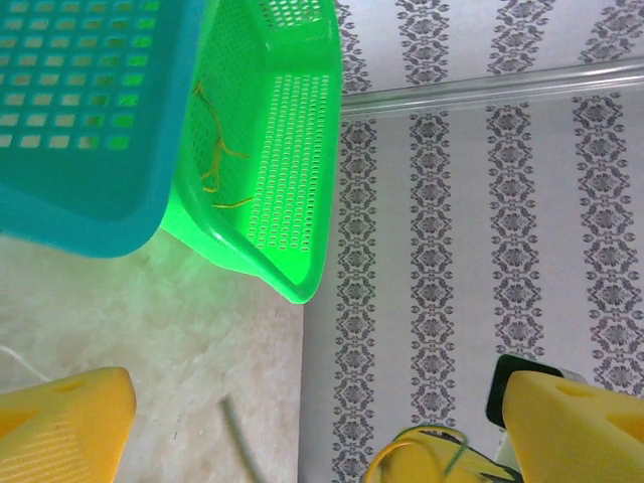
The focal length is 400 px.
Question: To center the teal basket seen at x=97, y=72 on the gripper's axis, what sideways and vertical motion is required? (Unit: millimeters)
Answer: left by 100 millimeters, up by 64 millimeters

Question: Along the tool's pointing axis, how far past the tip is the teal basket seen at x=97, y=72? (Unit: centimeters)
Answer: around 12.3 centimeters

